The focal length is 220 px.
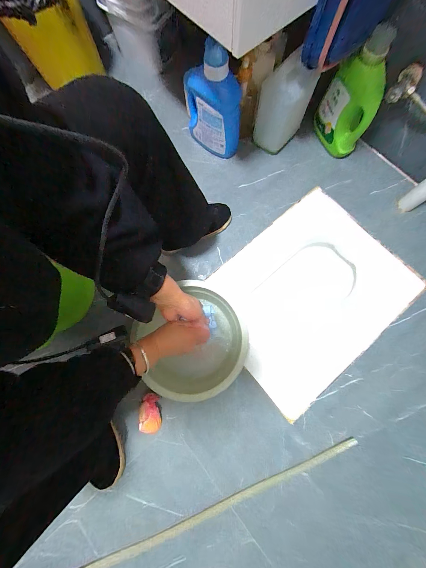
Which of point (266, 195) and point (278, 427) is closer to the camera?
point (278, 427)

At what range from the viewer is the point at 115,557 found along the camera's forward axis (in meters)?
0.49

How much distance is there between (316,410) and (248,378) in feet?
0.62

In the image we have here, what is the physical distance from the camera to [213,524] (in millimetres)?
505

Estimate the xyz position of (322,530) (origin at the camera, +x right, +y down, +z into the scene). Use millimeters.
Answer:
(258, 579, 511)

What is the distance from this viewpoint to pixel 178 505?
51.9 centimetres

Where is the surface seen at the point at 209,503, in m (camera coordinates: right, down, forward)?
(-0.008, 0.522, 0.517)

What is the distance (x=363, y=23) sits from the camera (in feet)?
1.56

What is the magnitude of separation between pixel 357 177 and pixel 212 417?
2.811 ft

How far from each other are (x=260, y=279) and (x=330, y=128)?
0.51m

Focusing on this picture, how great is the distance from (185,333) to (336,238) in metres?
0.59

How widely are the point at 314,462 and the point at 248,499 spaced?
18.3 cm

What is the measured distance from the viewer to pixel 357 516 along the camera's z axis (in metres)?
0.52

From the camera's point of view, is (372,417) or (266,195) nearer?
(372,417)

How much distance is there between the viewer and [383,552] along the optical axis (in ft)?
1.59

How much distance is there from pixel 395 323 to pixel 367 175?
474mm

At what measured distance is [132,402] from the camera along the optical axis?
1.878 feet

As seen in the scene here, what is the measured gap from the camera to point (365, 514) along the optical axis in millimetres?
516

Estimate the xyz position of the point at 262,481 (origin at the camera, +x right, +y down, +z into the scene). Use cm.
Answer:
(12.1, 47.8, 52.7)

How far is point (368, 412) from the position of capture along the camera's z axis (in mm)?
560
